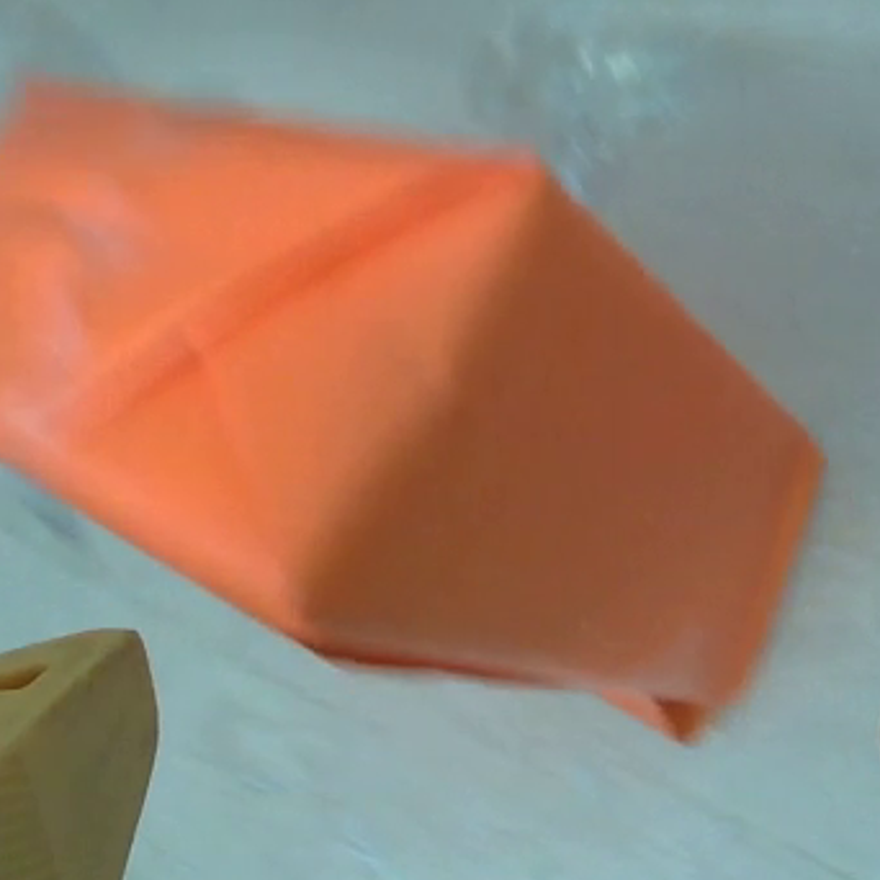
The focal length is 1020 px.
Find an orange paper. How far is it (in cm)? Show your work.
Location: (351, 371)
Endpoints: (230, 599), (506, 152)
Apparent size = sqrt((506 - 230)**2 + (599 - 152)**2) = 525 px
Actual size ~ 7.1 cm
Depth = focal length * actual size / apparent size = 1020 * 7.1 / 525 = 13.8 cm
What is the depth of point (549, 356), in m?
0.149
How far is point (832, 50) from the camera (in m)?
0.300
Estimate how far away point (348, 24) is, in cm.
42.2
